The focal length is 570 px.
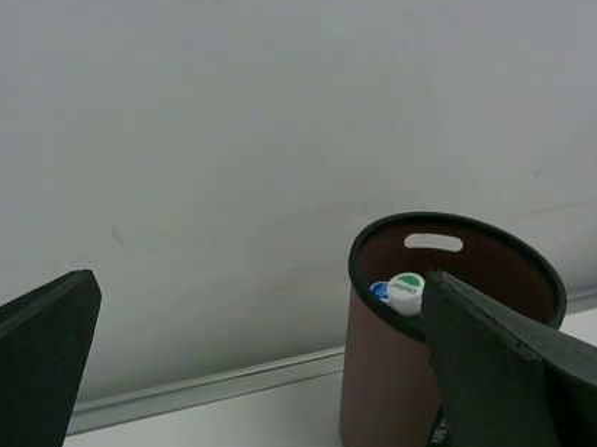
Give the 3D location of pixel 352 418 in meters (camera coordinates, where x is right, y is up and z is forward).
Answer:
(0.056, -0.206, 0.605)

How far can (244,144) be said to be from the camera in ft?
1.99

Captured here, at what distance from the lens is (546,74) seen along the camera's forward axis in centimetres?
70.1

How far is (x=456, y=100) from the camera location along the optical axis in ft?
2.21

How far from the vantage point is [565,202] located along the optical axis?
838 millimetres

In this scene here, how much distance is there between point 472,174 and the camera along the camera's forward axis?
2.440 feet

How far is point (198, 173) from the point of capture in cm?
60.5

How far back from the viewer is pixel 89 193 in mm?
574

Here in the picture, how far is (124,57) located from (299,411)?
0.45 metres

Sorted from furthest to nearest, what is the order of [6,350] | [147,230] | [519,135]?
[519,135]
[147,230]
[6,350]

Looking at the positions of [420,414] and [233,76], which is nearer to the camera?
[420,414]

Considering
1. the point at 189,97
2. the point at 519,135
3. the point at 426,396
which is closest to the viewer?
the point at 426,396

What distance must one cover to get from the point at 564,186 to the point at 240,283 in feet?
1.58

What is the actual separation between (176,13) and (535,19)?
40.9 centimetres

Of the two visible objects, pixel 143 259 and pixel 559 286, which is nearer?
pixel 559 286

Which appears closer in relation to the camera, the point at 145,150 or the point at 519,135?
the point at 145,150

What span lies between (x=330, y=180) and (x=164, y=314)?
256mm

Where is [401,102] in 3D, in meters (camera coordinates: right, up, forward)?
(0.117, 0.138, 0.648)

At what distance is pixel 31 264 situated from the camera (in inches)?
23.27

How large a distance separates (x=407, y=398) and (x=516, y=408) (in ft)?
1.47

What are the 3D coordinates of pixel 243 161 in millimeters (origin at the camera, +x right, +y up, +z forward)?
(-60, 67, 617)

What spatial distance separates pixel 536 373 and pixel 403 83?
1.915ft

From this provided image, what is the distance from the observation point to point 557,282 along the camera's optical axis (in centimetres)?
53.0
